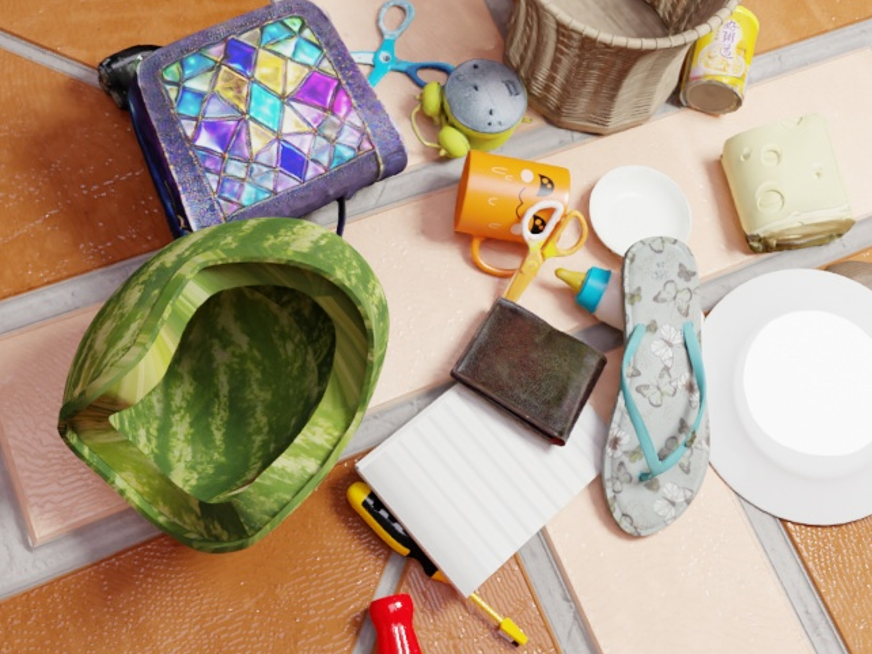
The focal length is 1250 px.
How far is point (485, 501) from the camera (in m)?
1.088
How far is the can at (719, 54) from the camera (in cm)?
129.9
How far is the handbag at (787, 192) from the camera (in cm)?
124.5
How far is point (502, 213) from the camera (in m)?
1.141
